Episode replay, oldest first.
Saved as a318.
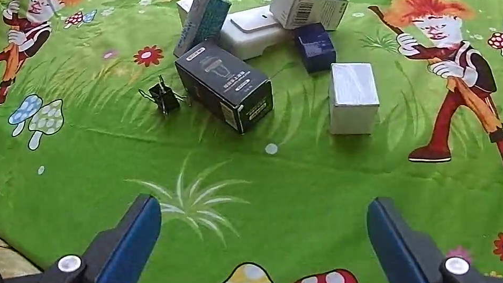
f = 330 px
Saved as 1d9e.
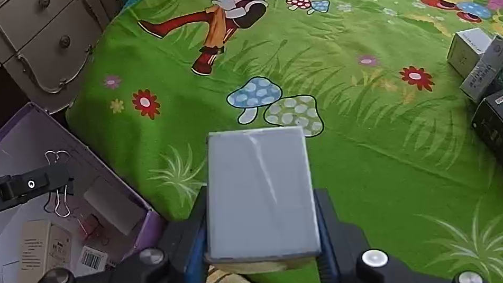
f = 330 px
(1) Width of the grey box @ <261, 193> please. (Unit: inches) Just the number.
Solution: 1.3
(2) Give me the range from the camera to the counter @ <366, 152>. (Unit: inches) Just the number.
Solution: 10.7
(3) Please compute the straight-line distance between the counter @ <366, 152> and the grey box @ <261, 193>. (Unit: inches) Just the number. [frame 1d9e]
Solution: 7.7
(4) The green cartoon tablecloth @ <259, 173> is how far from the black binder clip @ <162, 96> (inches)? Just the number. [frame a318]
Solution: 4.4
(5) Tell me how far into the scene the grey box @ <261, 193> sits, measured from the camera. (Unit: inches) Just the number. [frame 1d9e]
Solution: 3.8
